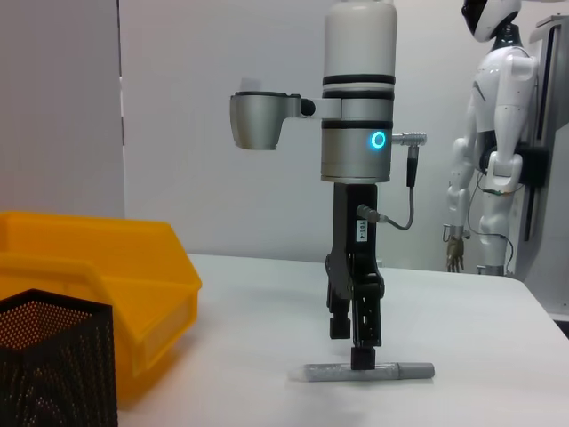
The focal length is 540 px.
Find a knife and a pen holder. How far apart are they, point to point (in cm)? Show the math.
Knife: pixel (369, 374), depth: about 47.9 cm
Pen holder: pixel (53, 357), depth: about 30.5 cm
Offset across the image: about 21.4 cm
Depth offset = 47.9 - 30.5 = 17.4 cm
Total distance = sqrt(offset across the image^2 + depth offset^2) = sqrt(21.4^2 + 17.4^2) = 27.6 cm
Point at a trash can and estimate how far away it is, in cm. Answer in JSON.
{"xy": [134, 277], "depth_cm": 54.7}
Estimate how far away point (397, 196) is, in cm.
259.4
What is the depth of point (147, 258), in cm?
54.0
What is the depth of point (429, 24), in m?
2.377
